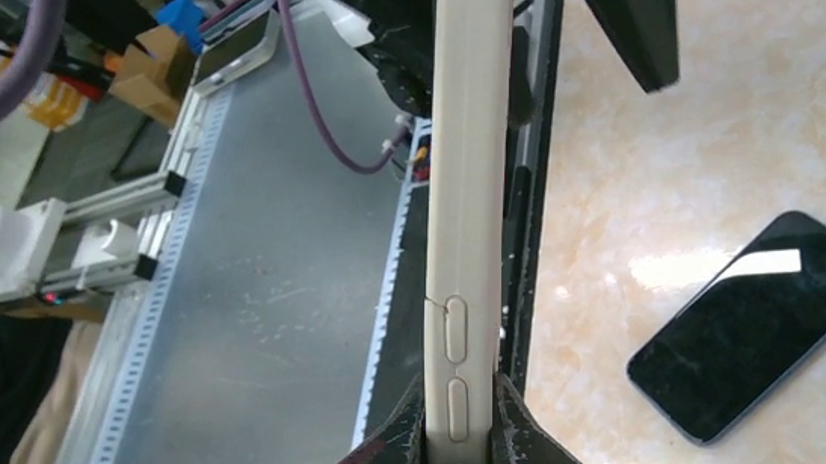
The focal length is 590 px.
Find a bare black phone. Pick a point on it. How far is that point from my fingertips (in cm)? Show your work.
Where the fingertips would meet: pixel (468, 389), depth ≈ 14.9 cm
Bare black phone: pixel (801, 280), depth ≈ 34.4 cm
Forward = object depth - fingertip depth = 34.4 - 14.9 = 19.5 cm
Right of the fingertips ≈ 19.0 cm
Down from the fingertips ≈ -3.7 cm
Straight-line distance = √(forward² + right² + down²) = √(19.5² + 19.0² + (-3.7)²) = 27.5 cm
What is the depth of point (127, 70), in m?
1.974
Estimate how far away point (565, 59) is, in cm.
51.4
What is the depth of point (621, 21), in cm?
14.0
